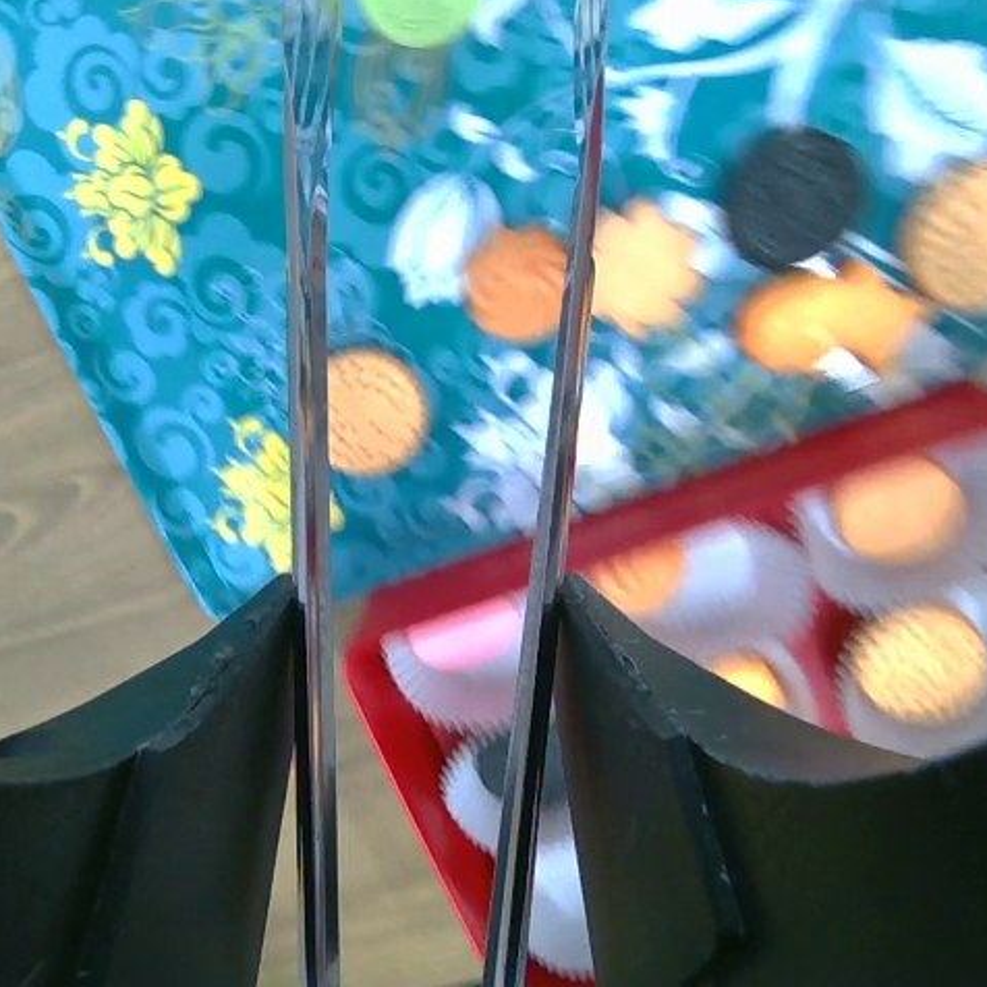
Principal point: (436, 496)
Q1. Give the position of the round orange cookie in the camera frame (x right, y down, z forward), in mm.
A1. (-21, -32, 305)

